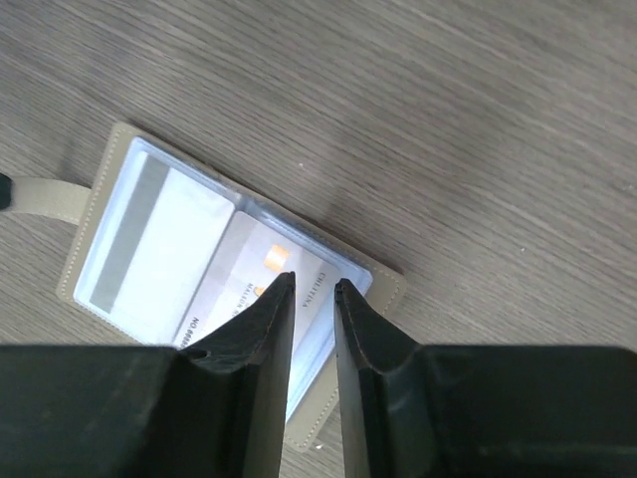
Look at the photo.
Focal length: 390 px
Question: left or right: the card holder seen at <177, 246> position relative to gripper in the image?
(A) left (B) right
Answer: (A) left

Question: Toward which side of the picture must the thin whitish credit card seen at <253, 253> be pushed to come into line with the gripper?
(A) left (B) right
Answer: (B) right

